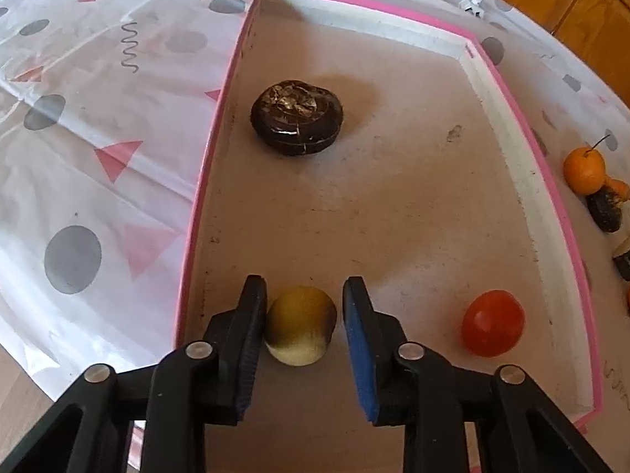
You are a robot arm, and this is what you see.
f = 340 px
1. Viewing this image upside down (turned, not mirrored), which side of the orange at (582, 166) is the dark brown fruit at (297, 116) on, left or right?
Options: left | right
right
2. If a tool sweeps the orange at (582, 166) rightward in the camera image, does the orange at (582, 166) get closer to the little tan-yellow fruit at (300, 321)?
Options: no | yes
no
3. If the pink-edged tray at (435, 198) were slid straight up to the top edge of the photo, would it still be in the right half?
Options: no | yes
yes
4. When painting this scene from back to front, would the dark brown fruit at (297, 116) be painted before the little tan-yellow fruit at (300, 321)?
Options: no | yes
yes
5. Would the orange at (582, 166) have a smaller row number than the little tan-yellow fruit at (300, 321) in an image array where row 0 is the top?
Options: no | yes
yes
